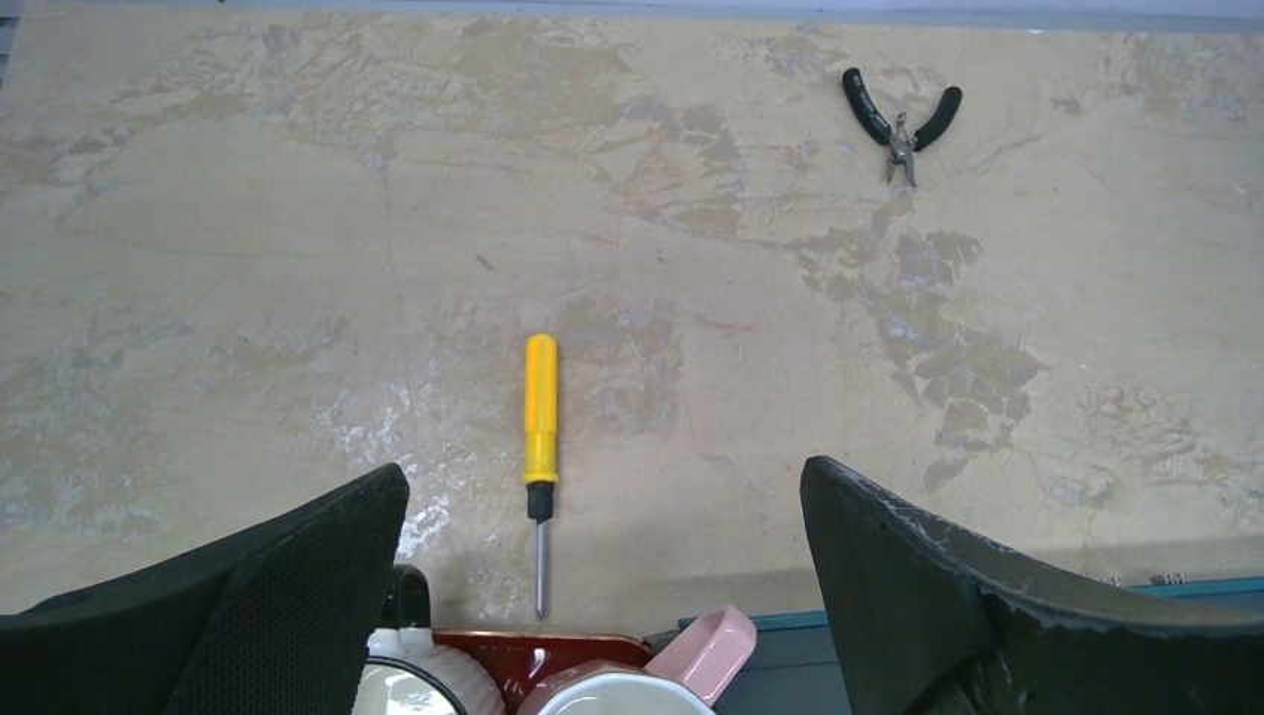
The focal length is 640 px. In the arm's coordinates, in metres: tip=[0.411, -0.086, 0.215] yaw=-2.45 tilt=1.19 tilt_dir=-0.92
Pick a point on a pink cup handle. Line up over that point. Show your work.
Pink cup handle: at (699, 662)
Spot straight below the gripper: (585, 544)
Gap right in the picture ≈ 0.042 m
Gap up in the picture ≈ -0.049 m
Picture right, in the arm's axes = (cos(yaw), sin(yaw)) = (cos(-2.45), sin(-2.45)) = (-0.770, -0.638)
Picture up, in the arm's axes = (-sin(yaw), cos(yaw)) = (0.638, -0.770)
Move = gap right × picture right + gap up × picture up = 0.042 × (-0.770, -0.638) + (-0.049) × (0.638, -0.770) = (-0.064, 0.011) m
New position = tip + move = (0.411, -0.086) + (-0.064, 0.011) = (0.347, -0.075) m
Length of the move = √((-0.064)² + 0.011²) = 0.065 m
Lined up already (within 0.02 m)? 0.065 ≥ 0.02, so no
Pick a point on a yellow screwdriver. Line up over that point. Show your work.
Yellow screwdriver: at (541, 346)
Spot straight below the gripper: (585, 544)
Gap right in the picture ≈ -0.027 m
Gap up in the picture ≈ 0.103 m
Picture right, in the arm's axes = (cos(yaw), sin(yaw)) = (cos(-2.45), sin(-2.45)) = (-0.770, -0.638)
Picture up, in the arm's axes = (-sin(yaw), cos(yaw)) = (0.638, -0.770)
Move = gap right × picture right + gap up × picture up = -0.027 × (-0.770, -0.638) + 0.103 × (0.638, -0.770) = (0.087, -0.062) m
New position = tip + move = (0.411, -0.086) + (0.087, -0.062) = (0.498, -0.148) m
Length of the move = √(0.087² + (-0.062)²) = 0.107 m
Lined up already (within 0.02 m)? 0.107 ≥ 0.02, so no
